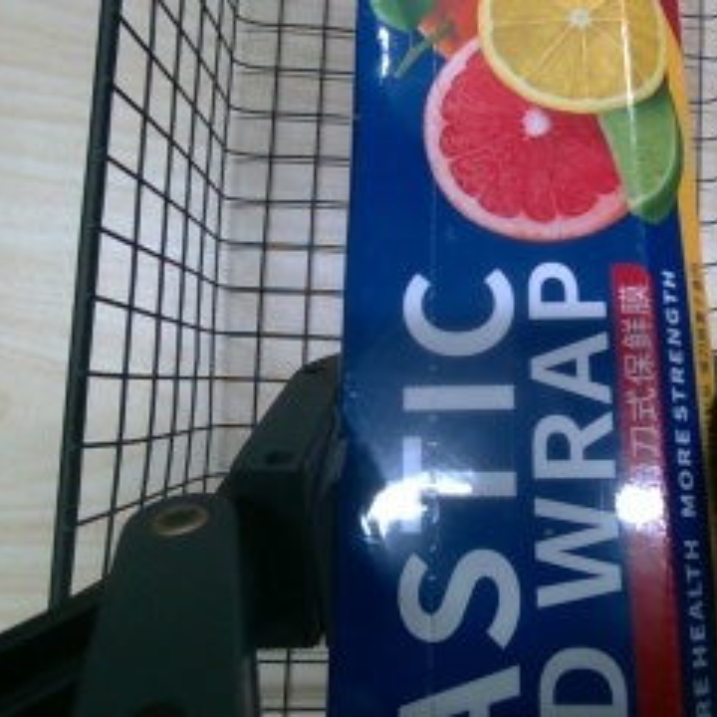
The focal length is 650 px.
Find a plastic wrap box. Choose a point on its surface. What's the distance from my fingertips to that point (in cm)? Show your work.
Where the fingertips would meet: at (512, 401), depth ≈ 11.4 cm
Plastic wrap box: at (527, 416), depth ≈ 8.2 cm
Forward = object depth - fingertip depth = 8.2 - 11.4 = -3.2 cm
Right of the fingertips ≈ -0.1 cm
Down from the fingertips ≈ 0.0 cm
Total distance = √(forward² + right² + down²) = √((-3.2)² + (-0.1)² + 0.0²) = 3.2 cm
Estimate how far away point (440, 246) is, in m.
0.09
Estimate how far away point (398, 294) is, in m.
0.09
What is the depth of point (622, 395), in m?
0.08
